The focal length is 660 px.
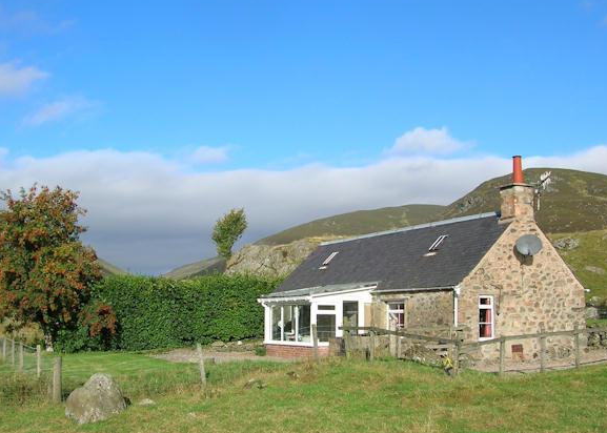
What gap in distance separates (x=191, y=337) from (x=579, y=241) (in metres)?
42.6

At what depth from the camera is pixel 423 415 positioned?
1326 centimetres

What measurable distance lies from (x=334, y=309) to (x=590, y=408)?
16331mm

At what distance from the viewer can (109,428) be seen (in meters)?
13.6

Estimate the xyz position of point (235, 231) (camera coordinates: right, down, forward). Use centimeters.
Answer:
(-724, 162, 6980)

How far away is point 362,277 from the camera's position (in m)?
30.7

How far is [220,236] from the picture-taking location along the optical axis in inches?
2746

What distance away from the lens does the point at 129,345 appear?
33.6 metres

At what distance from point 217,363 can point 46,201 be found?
1268 centimetres

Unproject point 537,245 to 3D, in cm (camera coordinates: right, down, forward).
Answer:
(889, 110, 2516)

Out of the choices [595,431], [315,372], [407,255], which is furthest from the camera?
[407,255]

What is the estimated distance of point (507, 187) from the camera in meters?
26.3

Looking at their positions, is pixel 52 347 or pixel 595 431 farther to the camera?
pixel 52 347

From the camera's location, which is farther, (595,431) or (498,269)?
(498,269)

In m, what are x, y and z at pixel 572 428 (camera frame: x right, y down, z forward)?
(4.89, 3.85, 12.03)

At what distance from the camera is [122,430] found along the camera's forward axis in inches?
525

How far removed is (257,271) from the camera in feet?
183

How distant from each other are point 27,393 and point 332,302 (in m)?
14.8

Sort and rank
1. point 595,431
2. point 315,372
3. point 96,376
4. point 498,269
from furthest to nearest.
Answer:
1. point 498,269
2. point 315,372
3. point 96,376
4. point 595,431

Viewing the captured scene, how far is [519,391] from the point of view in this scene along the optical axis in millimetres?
15430

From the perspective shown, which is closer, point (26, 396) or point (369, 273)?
point (26, 396)

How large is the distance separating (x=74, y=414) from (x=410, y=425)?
23.7 feet

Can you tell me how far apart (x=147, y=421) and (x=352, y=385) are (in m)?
5.18
